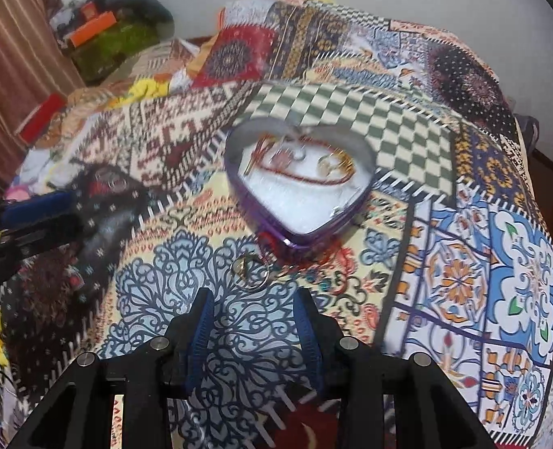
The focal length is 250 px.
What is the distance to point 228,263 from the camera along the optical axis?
0.469 feet

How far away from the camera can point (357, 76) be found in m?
0.33

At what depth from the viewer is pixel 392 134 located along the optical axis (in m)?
0.20

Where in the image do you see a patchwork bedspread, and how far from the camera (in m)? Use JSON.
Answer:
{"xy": [461, 274], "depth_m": 0.139}

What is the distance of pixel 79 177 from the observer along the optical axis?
19.5 cm

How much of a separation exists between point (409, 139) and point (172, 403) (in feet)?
0.86

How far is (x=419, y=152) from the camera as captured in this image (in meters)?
0.19

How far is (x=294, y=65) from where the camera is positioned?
1.416ft

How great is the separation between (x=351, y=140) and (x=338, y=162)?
0.068 feet

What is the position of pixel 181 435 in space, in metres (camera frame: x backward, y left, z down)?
(-0.078, 0.041, 0.097)

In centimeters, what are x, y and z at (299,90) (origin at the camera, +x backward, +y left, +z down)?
(-22.4, -2.6, -13.3)

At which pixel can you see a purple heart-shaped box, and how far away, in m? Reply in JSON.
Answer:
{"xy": [300, 193], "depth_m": 0.148}

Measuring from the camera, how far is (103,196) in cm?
17.9

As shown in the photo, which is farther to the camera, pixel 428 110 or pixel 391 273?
pixel 428 110

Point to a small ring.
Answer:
(249, 273)

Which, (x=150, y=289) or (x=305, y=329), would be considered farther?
(x=150, y=289)

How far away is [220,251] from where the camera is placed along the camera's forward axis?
0.15 meters

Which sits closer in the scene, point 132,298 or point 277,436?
point 277,436

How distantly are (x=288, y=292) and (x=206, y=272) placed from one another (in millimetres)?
48

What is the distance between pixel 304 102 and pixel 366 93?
0.234 feet
